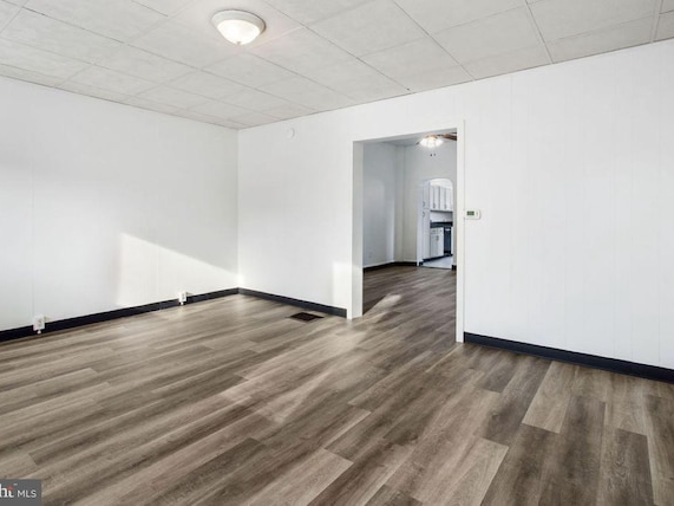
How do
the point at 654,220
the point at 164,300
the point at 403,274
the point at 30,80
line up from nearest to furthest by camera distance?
the point at 654,220 → the point at 30,80 → the point at 164,300 → the point at 403,274

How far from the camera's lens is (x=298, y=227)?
223 inches

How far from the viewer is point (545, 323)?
11.9ft

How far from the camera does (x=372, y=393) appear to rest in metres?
2.91

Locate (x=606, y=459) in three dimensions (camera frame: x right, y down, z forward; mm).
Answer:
(1528, 1170, 2102)

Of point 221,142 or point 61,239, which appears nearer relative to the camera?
point 61,239

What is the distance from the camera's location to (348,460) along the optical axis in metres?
2.09

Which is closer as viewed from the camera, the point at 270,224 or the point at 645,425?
the point at 645,425

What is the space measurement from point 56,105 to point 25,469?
13.3ft

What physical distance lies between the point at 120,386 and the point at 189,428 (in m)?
1.01

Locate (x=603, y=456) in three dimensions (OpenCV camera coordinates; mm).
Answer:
(1529, 1167, 2122)

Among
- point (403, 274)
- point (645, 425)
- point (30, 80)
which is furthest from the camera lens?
point (403, 274)

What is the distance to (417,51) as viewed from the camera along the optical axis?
3.24m

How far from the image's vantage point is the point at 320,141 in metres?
5.28

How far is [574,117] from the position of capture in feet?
11.2

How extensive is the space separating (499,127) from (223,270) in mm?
4684

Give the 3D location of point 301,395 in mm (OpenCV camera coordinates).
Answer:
(-273, 1098, 2862)

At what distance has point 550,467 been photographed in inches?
79.9

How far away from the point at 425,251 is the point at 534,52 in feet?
26.3

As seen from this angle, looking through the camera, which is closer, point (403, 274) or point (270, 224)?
point (270, 224)

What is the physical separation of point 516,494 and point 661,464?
96 cm

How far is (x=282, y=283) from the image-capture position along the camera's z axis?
5.92 m

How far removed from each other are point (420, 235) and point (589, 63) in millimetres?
7333
